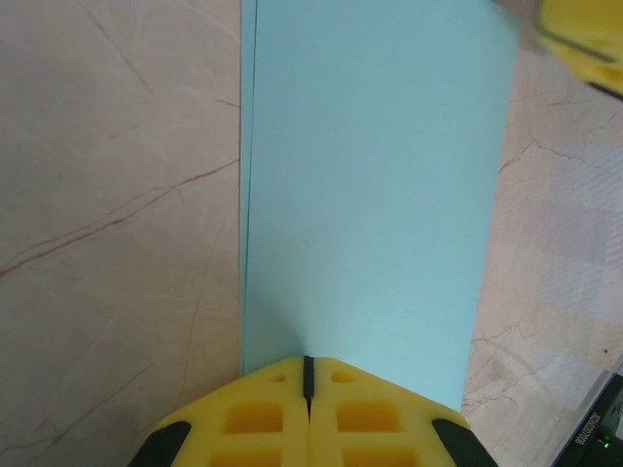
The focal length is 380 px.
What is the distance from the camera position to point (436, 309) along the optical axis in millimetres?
129

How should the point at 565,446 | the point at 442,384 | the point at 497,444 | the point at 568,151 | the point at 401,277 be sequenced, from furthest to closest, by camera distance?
the point at 565,446 > the point at 497,444 > the point at 568,151 > the point at 442,384 > the point at 401,277

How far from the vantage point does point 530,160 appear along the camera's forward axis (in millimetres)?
150

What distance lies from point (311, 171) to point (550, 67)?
0.122m

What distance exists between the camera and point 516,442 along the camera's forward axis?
0.222m

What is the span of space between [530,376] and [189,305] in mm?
211

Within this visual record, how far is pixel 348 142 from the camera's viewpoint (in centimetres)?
8.8

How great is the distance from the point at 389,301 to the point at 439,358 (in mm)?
44

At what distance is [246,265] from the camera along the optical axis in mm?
78

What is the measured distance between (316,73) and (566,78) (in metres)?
0.134

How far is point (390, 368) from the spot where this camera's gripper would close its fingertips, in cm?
3.8

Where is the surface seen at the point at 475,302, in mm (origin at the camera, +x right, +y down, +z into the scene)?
(65, 26, 147)

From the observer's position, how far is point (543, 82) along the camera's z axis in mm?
144

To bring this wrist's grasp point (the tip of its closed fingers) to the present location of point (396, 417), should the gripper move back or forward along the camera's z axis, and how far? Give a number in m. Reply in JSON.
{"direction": "back", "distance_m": 0.026}

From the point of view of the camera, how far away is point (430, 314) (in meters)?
0.128

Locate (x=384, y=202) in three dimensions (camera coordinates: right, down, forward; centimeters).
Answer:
(2.0, -0.8, 10.0)

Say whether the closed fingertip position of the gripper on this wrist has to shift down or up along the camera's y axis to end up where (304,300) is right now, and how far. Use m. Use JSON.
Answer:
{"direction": "up", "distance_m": 0.020}

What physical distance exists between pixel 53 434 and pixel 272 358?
0.139 feet

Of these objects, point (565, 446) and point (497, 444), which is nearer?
point (497, 444)

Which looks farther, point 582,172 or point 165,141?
point 582,172

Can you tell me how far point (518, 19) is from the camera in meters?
0.123

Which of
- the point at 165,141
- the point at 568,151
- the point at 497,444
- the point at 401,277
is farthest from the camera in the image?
the point at 497,444

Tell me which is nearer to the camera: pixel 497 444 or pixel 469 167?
pixel 469 167

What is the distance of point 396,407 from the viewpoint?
6.8 cm

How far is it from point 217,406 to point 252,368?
17 millimetres

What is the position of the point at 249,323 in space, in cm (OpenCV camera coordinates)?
(-1.2, 1.9, 8.1)

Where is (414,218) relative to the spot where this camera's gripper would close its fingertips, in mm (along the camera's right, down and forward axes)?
(30, -40, 17)
